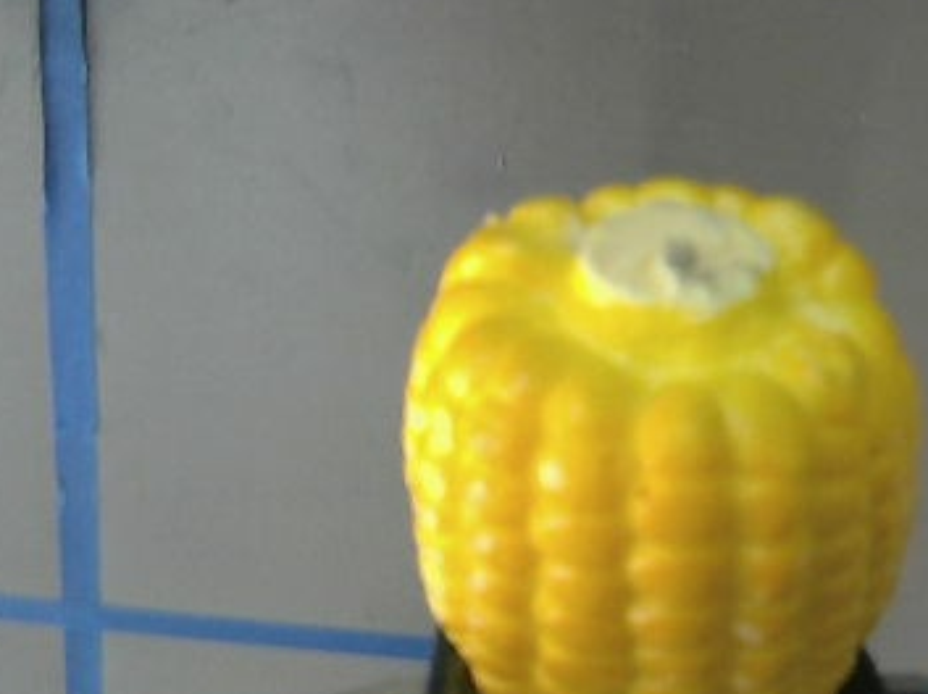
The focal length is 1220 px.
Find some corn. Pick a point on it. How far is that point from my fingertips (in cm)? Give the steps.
Where the fingertips would meet: at (629, 627), depth: about 16.0 cm
Corn: at (666, 411), depth: about 9.5 cm
Ahead = object depth - fingertip depth = 9.5 - 16.0 = -6.5 cm
Right of the fingertips: about -0.2 cm
Down from the fingertips: about -4.1 cm
Distance = sqrt(ahead^2 + right^2 + down^2) = sqrt((-6.5)^2 + (-0.2)^2 + (-4.1)^2) = 7.7 cm
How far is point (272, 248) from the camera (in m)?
0.265
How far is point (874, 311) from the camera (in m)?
0.107
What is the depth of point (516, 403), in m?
0.096
